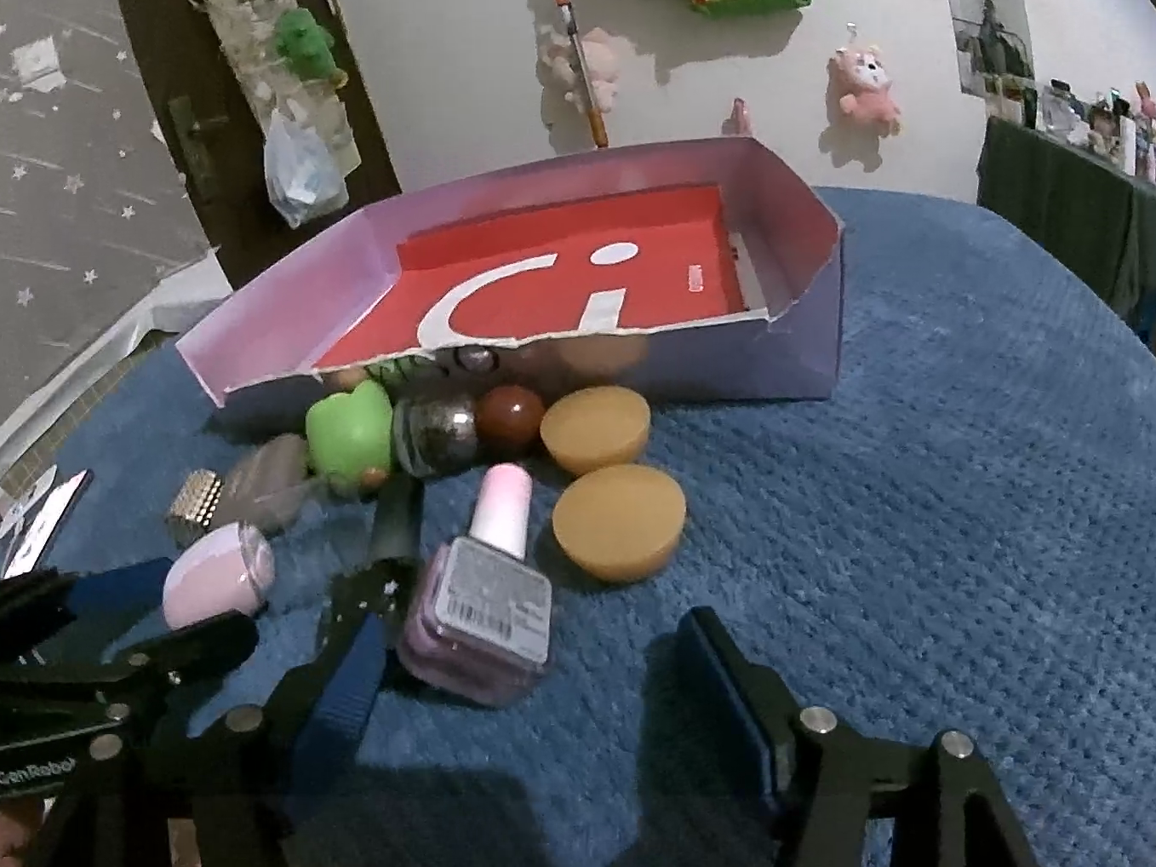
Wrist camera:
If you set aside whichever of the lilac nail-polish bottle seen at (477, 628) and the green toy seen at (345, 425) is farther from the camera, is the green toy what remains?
no
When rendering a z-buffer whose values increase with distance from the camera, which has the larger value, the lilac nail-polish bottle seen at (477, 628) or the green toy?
the green toy
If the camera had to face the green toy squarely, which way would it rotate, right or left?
left
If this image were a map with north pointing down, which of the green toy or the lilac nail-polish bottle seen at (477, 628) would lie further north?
the lilac nail-polish bottle
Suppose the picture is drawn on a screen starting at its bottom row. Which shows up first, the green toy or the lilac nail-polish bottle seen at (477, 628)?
the lilac nail-polish bottle
